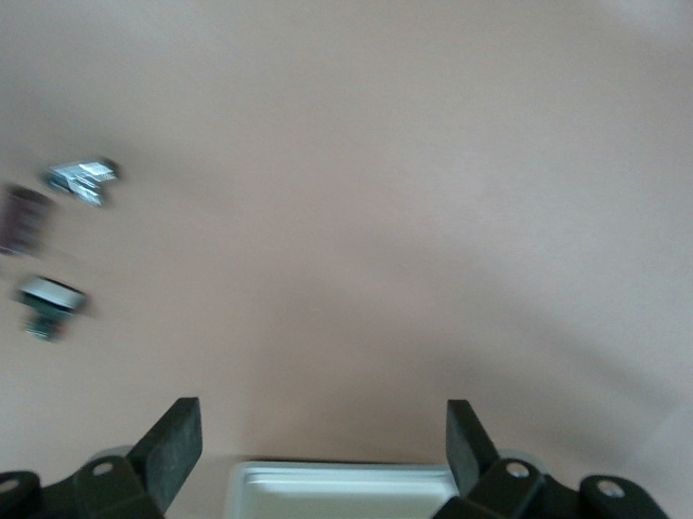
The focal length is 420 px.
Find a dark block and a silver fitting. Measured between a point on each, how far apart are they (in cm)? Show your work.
Dark block: at (25, 220), depth ≈ 38.6 cm
Silver fitting: at (80, 180), depth ≈ 38.4 cm
Offset in the image plane ≈ 6.5 cm
Depth offset = 38.6 - 38.4 = 0.2 cm
Total distance = √(offset in the image plane² + depth offset²) = √(6.5² + 0.2²) = 6.5 cm
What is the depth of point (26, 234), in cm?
39.5
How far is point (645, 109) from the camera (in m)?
0.436
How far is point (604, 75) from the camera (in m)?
0.420
